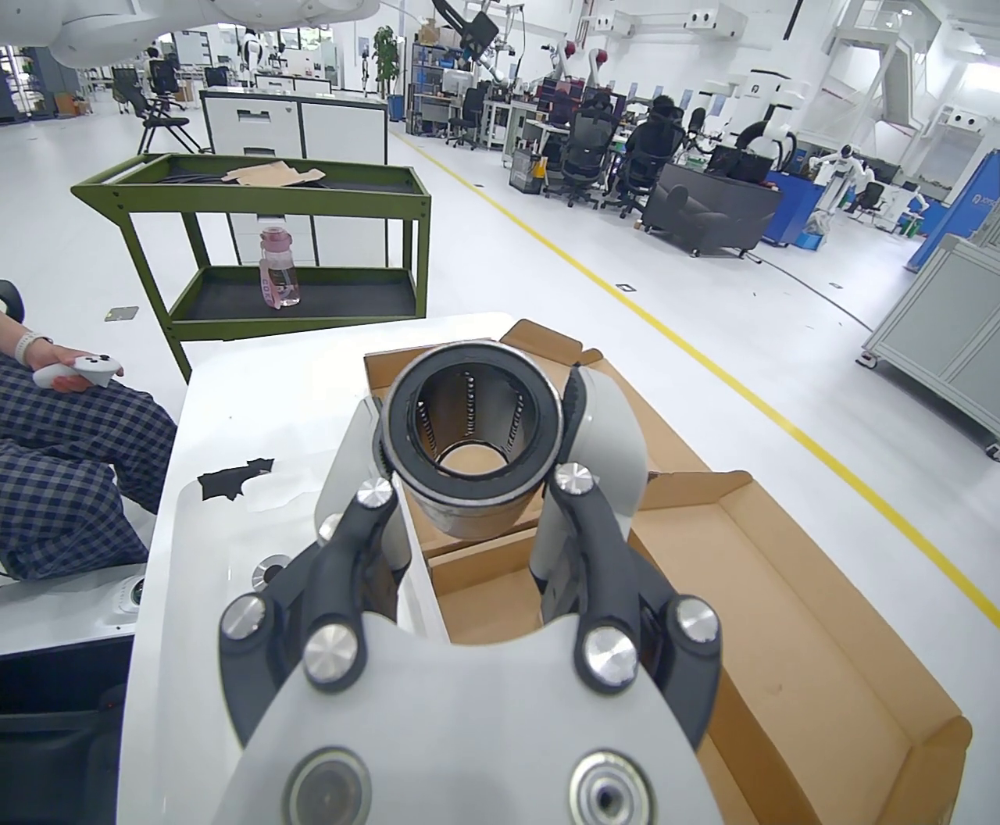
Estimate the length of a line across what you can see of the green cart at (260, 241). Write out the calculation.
Actual size ≈ 67.5 cm
Edge pixels: (138, 274), (430, 197)
Size in the image = √((430 − 138)² + (274 − 197)²) = 302 px
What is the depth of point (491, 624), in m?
0.363
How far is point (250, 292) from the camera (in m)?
1.124
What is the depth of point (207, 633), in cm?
32.1
